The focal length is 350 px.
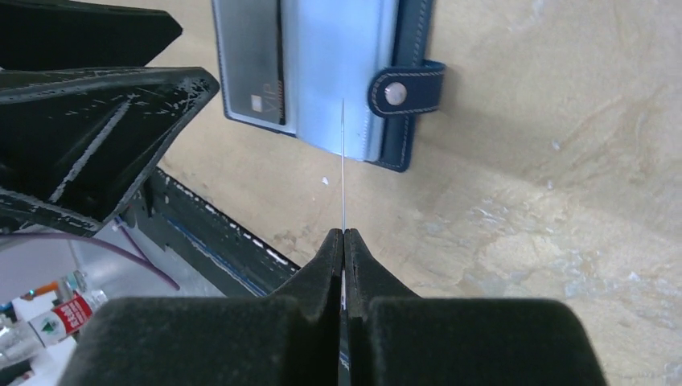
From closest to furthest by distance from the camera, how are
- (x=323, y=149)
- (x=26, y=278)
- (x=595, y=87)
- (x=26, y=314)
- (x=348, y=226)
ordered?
(x=595, y=87), (x=323, y=149), (x=348, y=226), (x=26, y=278), (x=26, y=314)

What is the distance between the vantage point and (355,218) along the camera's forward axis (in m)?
0.247

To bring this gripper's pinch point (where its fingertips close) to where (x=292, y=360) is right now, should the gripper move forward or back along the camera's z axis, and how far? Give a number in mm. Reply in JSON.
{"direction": "back", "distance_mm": 113}

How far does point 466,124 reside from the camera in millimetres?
175

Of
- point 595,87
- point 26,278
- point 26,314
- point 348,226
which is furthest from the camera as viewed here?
point 26,314

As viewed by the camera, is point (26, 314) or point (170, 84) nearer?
point (170, 84)

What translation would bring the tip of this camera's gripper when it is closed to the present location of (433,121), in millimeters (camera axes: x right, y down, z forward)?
(47, -56, 35)

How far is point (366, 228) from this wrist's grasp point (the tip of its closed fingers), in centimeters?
9.6

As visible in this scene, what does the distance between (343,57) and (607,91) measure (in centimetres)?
12.3

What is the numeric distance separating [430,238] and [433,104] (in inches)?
3.28

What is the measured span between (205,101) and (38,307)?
1605mm

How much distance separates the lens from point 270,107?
0.778 feet

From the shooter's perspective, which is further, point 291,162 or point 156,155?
point 291,162

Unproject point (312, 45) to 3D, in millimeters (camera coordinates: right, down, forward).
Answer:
(-20, -87, 198)

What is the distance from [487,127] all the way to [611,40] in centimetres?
5.6

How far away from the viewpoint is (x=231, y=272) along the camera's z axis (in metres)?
0.375

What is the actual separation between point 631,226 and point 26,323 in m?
0.970

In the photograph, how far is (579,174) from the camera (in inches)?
6.07

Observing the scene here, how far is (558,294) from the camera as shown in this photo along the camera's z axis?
0.182 metres

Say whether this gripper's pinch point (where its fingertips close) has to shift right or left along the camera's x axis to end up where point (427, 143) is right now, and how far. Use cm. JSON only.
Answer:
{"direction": "right", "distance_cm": 4.5}

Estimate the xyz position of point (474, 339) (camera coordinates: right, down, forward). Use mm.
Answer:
(12, 13, 32)

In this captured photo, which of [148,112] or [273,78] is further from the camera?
[273,78]

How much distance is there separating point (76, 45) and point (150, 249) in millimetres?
384

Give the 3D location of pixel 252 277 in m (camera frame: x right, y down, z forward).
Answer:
(-0.099, 0.081, 0.361)

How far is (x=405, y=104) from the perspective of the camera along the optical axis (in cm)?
16.0

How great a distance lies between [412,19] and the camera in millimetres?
163

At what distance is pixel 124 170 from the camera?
0.501 feet
